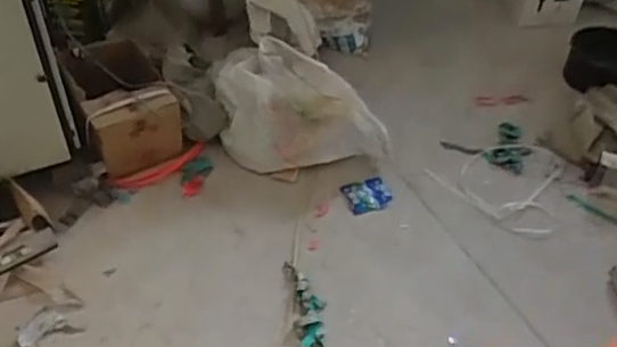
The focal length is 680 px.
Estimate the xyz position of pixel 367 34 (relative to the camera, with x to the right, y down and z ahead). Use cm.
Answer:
(19.4, -46.2, 231.1)

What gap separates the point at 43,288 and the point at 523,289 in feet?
4.046

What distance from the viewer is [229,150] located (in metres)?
2.077

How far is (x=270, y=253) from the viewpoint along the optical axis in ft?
5.863

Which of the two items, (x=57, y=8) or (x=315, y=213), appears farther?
(x=57, y=8)

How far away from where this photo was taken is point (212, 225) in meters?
1.892

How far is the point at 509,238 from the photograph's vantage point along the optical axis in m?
1.800

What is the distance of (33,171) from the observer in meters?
1.913

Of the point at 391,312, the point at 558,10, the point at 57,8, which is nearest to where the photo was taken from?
the point at 391,312

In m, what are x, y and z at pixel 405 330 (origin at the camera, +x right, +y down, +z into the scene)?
(0.236, 0.383, 1.658)

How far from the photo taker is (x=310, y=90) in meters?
1.933

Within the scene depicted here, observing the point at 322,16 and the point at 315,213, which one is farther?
the point at 322,16

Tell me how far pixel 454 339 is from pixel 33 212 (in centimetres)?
111.0

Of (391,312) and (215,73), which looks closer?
(391,312)

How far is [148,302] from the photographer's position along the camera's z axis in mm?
1697

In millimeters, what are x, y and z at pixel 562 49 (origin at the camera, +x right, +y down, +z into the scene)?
(901, -439, 2494)

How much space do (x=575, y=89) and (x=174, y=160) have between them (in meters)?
1.237

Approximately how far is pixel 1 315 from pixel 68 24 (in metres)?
1.011

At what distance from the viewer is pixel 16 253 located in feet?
4.323

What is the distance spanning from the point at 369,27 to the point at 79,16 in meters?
0.950

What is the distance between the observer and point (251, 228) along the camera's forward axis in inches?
73.59

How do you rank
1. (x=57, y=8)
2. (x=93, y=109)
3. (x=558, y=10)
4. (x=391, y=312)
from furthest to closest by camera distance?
(x=558, y=10)
(x=57, y=8)
(x=93, y=109)
(x=391, y=312)

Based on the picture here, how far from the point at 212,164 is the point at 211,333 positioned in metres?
0.604
